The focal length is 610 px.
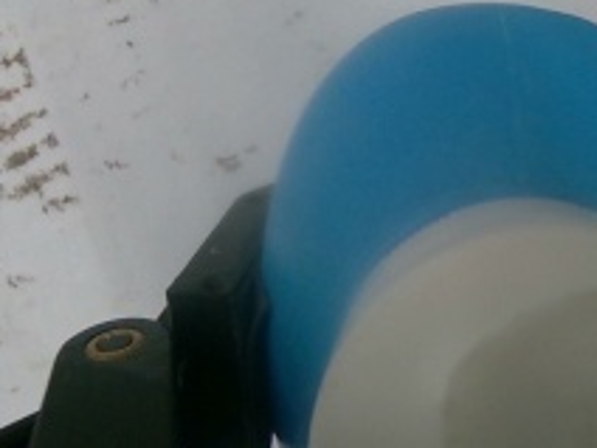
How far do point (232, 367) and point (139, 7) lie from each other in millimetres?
189

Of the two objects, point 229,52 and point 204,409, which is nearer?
point 204,409

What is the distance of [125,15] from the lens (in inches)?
9.30

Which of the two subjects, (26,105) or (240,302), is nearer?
(240,302)

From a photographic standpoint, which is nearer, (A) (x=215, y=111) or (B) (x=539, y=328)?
(B) (x=539, y=328)

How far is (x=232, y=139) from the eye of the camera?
0.24m

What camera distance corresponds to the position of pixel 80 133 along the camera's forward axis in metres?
0.25

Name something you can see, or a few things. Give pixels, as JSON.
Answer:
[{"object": "bottle", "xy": [485, 153]}]

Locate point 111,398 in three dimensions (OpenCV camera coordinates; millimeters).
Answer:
(-19, 18, 69)

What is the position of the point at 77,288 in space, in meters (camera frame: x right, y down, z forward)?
(-0.085, 0.025, 0.261)

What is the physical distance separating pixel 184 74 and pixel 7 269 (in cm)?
10.6

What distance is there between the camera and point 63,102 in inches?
9.72

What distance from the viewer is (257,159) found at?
23.8 cm

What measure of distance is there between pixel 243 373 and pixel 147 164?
17.7 cm

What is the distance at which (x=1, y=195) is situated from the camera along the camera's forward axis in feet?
0.85

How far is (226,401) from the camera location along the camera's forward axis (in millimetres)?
82

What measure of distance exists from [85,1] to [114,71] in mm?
27

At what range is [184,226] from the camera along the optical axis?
248 millimetres
